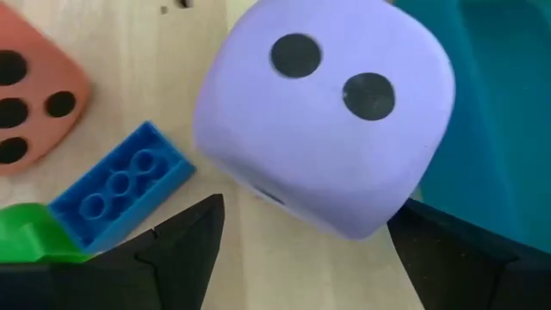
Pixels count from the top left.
If a pointer landed on the rounded purple foam die at 325,102 when it was meant for the blue brick at 104,206, which direction would correct it, left or right?
left
If this photo is mirrored horizontally, which side of the rounded purple foam die at 325,102 will the blue brick at 104,206 be on, right or left?
right
Would the blue brick at 104,206 lead if the rounded purple foam die at 325,102 and the blue brick at 104,206 got reeled in toward the camera together?
no
To drag a selection box from the center of the rounded purple foam die at 325,102 to the center of the blue brick at 104,206 in top-origin pixel coordinates, would the y displacement be positive or negative?
positive
